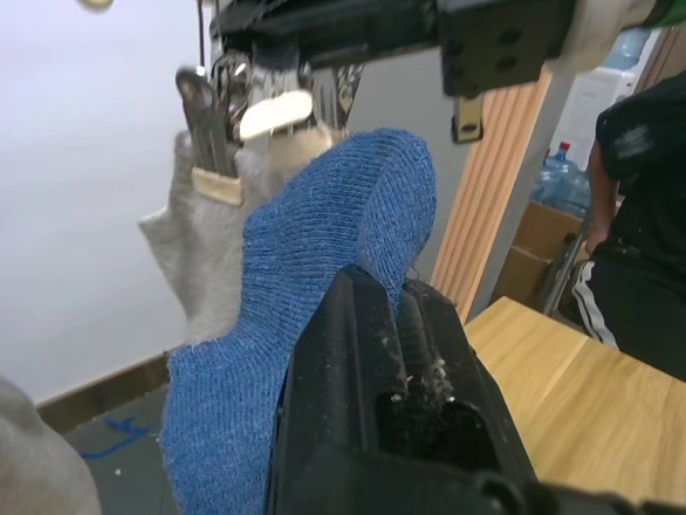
**Roughly how far is pixel <409, 137> from the metal clip at <208, 132> in the actual scene?**
7.0 cm.

**Roughly how far is pixel <266, 315> from pixel <424, 448> in the actual scene?**
6.6 cm.

**Roughly how far is pixel <513, 435> from pixel <247, 246> in the actual scene?**
9.6 cm.

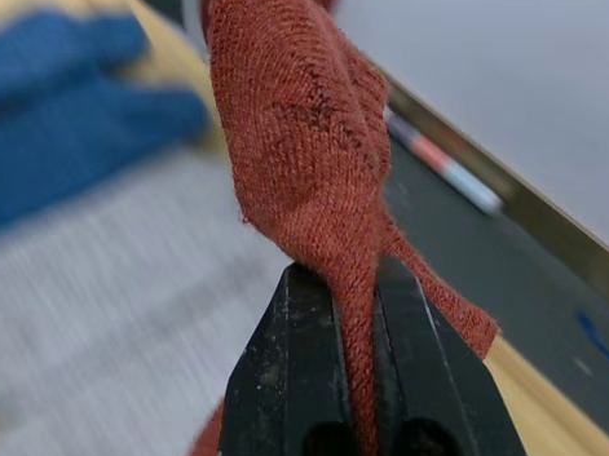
**Roughly how far is the crumpled rust-red fabric sock at <309, 124> from pixel <226, 269> in the actual scene?**
14.6 cm.

**Roughly how far is pixel <334, 275> from pixel <64, 159> in the actual scene?**
22.0 cm.

**Roughly how far is pixel <308, 275> from pixel <141, 129> in the actual scene?**
21.3 cm.

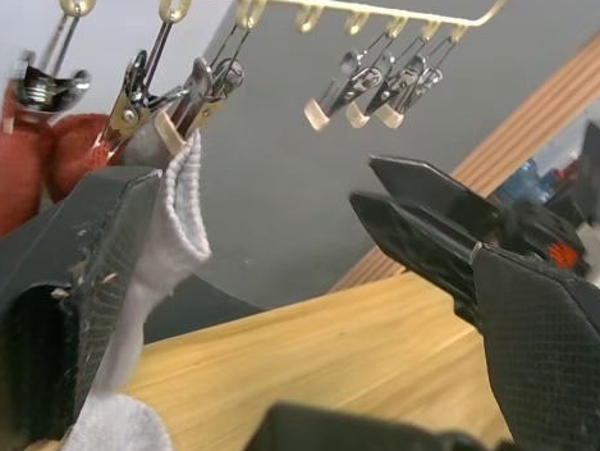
**Roughly how far is pixel <427, 177> from pixel <269, 431> in the actual scene?**
22.1 cm.

**Roughly how far is pixel <412, 344> from pixel <439, 382> in the actual scene?**
5.3 cm.

**Roughly how far is pixel <598, 438> from pixel <406, 365> in the actual scene?**
50.7 cm.

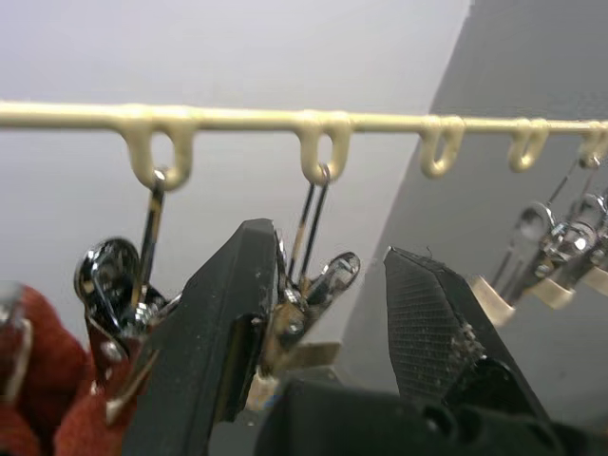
**Roughly how far is pixel <180, 182> from pixel <476, 28> in the actual scene?**
79.1 cm.

**Roughly how far is pixel <180, 342> from pixel <142, 165> in the actual scene?**
5.9 cm.

**Roughly how far is pixel <593, 97> from pixel <201, 282> in the actual scene?**
69.8 cm.

